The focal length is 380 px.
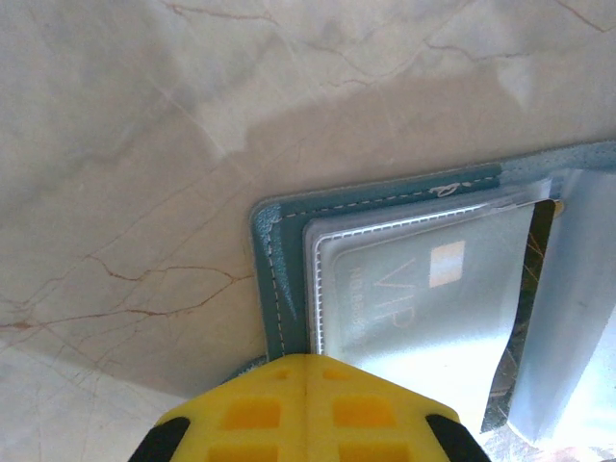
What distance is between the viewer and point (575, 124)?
0.09 meters

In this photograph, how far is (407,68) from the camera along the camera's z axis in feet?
0.24

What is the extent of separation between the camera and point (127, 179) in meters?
0.07

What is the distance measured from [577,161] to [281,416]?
0.09 m

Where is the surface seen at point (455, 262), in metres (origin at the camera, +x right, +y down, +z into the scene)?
(0.037, 0.007, 0.090)

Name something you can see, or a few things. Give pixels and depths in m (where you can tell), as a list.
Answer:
- pale card (423, 308): 0.093 m
- clear pocket (332, 289)

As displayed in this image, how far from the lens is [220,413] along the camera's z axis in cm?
6.5

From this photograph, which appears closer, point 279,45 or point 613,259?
point 279,45

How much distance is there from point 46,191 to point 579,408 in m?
0.15

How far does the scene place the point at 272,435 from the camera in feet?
0.19

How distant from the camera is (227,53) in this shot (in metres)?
0.06

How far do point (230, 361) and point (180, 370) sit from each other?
0.038 ft

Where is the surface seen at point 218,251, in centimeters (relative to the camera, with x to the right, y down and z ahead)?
(-1.7, 0.4, 7.7)

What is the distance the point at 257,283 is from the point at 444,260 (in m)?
0.04

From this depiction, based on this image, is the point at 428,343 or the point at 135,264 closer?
the point at 135,264

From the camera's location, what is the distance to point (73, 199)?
64 millimetres

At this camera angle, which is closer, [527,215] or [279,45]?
[279,45]

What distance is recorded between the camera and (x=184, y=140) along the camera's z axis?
0.215ft
